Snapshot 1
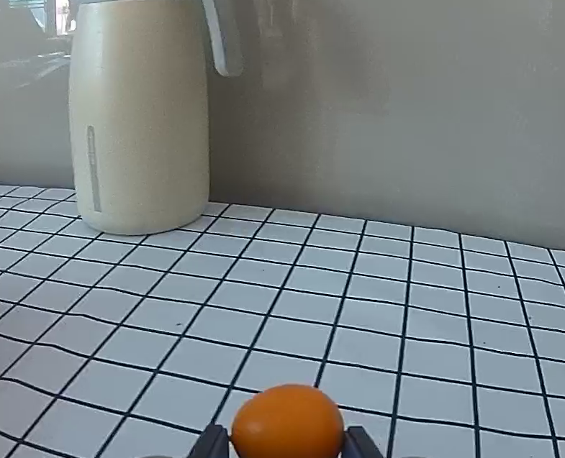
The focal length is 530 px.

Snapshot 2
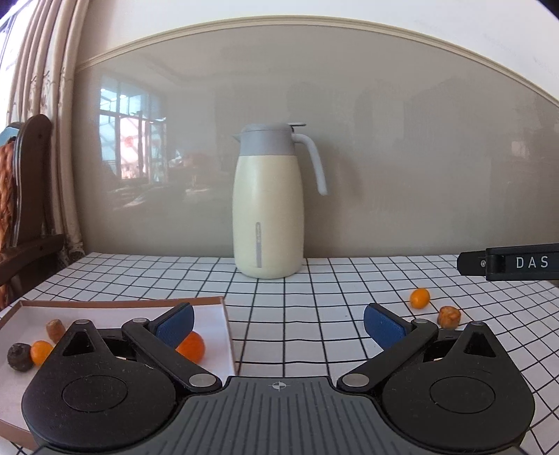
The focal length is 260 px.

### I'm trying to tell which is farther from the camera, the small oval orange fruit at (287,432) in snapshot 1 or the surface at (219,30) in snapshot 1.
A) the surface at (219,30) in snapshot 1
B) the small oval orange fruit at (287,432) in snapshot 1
A)

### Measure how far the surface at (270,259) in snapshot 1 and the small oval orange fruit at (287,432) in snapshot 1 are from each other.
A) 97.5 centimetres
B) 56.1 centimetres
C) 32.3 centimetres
C)

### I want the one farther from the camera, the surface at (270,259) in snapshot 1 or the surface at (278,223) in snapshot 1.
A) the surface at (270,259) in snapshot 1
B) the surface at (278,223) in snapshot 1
B)

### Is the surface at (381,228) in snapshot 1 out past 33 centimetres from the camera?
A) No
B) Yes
B)

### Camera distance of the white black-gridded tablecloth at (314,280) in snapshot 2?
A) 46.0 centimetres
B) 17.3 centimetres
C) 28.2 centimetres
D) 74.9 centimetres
A)

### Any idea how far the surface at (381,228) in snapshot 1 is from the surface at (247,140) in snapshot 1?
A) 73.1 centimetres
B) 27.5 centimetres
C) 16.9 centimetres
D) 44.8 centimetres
C)

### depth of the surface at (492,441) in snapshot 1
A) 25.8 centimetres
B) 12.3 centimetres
A)

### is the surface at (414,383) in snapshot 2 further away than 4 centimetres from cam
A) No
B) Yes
B)

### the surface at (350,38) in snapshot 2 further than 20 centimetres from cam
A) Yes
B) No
A)

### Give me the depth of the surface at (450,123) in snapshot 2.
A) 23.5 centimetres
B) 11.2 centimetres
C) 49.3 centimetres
C)

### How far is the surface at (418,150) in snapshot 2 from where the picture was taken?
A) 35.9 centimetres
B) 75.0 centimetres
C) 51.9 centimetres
C)

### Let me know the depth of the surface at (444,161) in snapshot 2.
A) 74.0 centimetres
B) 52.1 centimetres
B)

